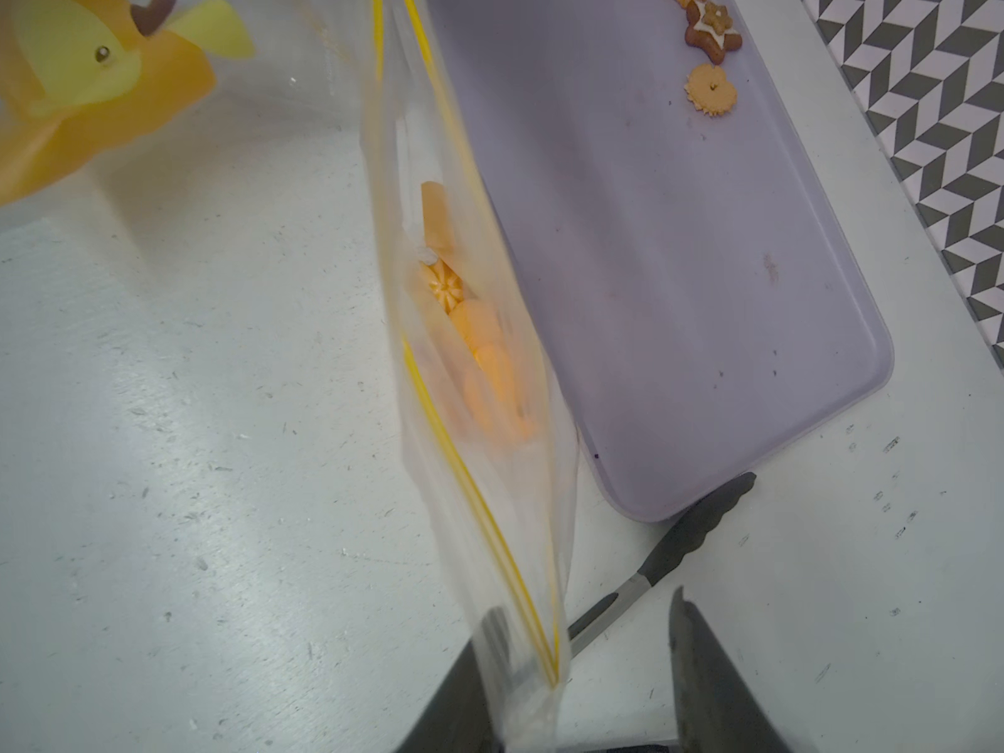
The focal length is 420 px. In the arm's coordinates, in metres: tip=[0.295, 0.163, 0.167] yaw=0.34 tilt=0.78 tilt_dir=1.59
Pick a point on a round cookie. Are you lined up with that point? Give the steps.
Round cookie: at (709, 88)
Spot straight below the gripper: (469, 558)
Gap right in the picture ~ 0.184 m
Gap up in the picture ~ 0.360 m
Picture right, in the arm's axes = (cos(yaw), sin(yaw)) = (cos(0.34), sin(0.34)) = (0.943, 0.333)
Picture up, in the arm's axes = (-sin(yaw), cos(yaw)) = (-0.333, 0.943)
Move = gap right * picture right + gap up * picture up = 0.184 * (0.943, 0.333) + 0.360 * (-0.333, 0.943) = (0.054, 0.401) m
Goal = tip + move = (0.295, 0.163) + (0.054, 0.401) = (0.349, 0.564) m
Distance to move = sqrt(0.054**2 + 0.401**2) = 0.405 m
Lined up (within 0.02 m)? 0.405 >= 0.02, so no
